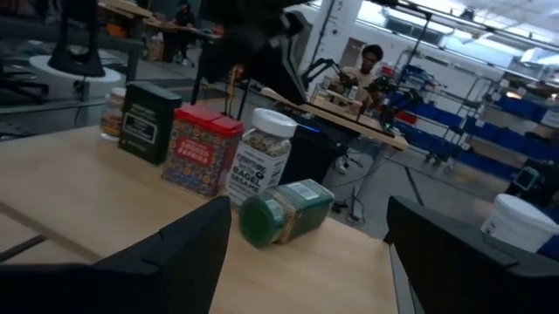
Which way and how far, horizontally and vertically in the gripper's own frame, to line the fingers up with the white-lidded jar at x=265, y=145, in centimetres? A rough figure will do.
Move 3 centimetres left and 3 centimetres down.

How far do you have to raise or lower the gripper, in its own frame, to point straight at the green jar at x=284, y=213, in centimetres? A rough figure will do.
You'd move 8 centimetres down.

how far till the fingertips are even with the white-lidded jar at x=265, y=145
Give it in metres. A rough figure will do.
0.16 metres in the pointing direction.

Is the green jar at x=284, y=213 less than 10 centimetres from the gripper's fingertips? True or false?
False.

